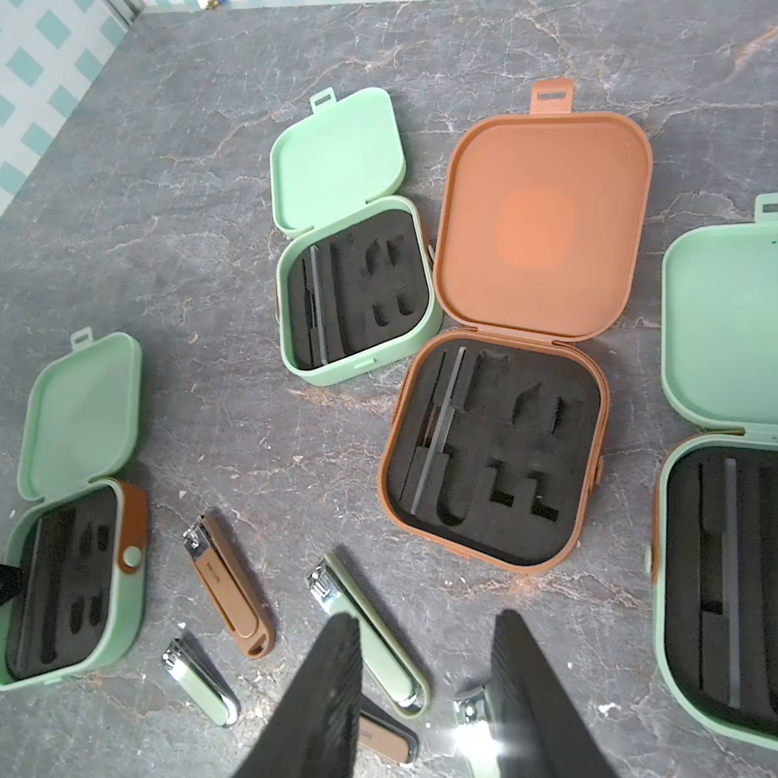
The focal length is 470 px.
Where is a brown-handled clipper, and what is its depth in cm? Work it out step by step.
Location: (220, 568)
Edge pixels: (196, 522), (266, 653)
Apparent size = sqrt((266 - 196)^2 + (653 - 522)^2) = 149 px
Actual size: about 8.3 cm
Depth = focal length * actual size / apparent size = 470 * 8.3 / 149 = 26.2 cm
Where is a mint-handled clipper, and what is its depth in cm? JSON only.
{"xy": [337, 592], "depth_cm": 25.1}
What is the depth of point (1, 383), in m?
0.433
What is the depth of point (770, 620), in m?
0.186
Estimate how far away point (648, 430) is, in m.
0.236
